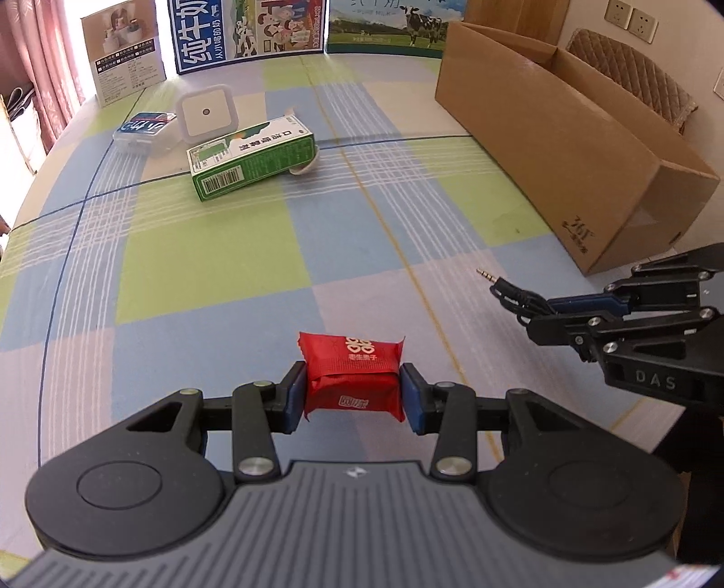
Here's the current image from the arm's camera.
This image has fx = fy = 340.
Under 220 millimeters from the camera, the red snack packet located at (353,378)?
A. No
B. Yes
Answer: B. Yes
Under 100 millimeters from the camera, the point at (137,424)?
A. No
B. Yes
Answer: B. Yes
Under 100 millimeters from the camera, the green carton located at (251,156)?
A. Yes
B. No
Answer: B. No
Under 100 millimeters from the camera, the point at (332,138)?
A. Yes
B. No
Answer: B. No
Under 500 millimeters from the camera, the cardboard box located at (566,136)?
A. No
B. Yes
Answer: B. Yes
